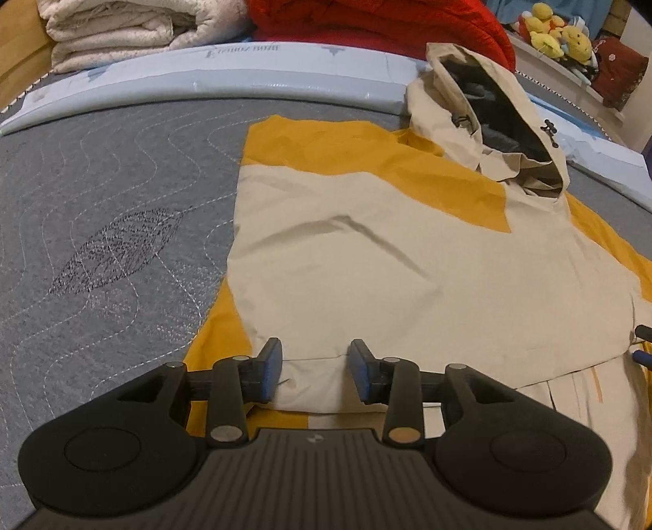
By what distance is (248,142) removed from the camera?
11.29 inches

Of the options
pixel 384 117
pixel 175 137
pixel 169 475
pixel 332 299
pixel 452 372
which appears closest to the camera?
pixel 169 475

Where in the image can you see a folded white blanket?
[122,32]

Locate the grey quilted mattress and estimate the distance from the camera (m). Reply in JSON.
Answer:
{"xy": [102, 212], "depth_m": 0.239}

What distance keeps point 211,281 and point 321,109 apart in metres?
0.293

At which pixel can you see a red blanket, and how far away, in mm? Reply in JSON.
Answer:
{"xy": [366, 24], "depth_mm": 416}

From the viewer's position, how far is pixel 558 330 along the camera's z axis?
0.217 m

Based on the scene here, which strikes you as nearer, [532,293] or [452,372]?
[452,372]

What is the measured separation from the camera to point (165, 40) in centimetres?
40.0

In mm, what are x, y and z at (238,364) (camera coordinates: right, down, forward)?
(-28, 33, 101)

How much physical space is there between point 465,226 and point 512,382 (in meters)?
0.146

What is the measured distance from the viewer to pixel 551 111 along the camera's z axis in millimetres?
549

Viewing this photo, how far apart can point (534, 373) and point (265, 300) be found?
0.230 m

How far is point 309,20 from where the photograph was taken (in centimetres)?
41.9

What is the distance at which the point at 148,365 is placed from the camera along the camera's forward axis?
0.595 feet

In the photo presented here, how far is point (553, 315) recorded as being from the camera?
0.225m

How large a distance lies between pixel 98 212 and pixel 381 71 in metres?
0.454

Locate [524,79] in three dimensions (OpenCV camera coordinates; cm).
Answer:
(72.4, -67.9, 70.2)

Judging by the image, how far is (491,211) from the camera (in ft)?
0.894

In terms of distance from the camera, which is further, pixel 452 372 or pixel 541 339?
pixel 541 339
